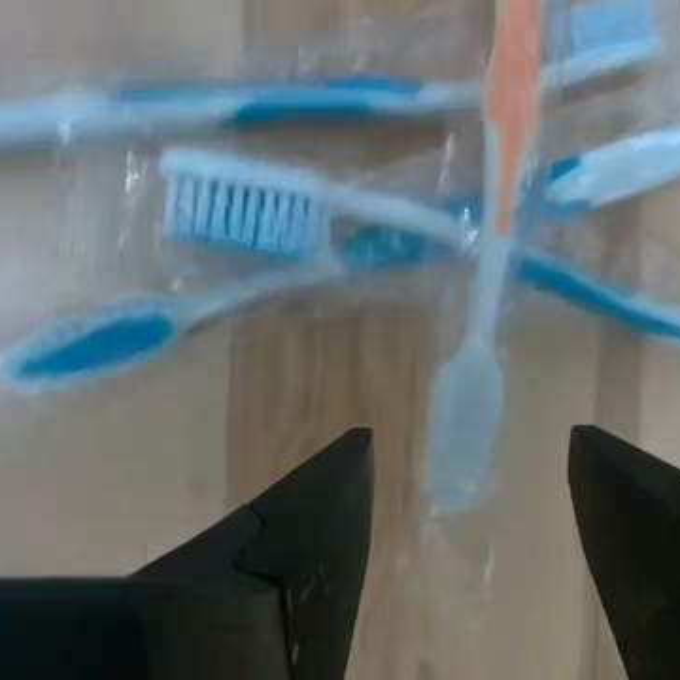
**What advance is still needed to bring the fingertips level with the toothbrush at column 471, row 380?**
0.035 m.

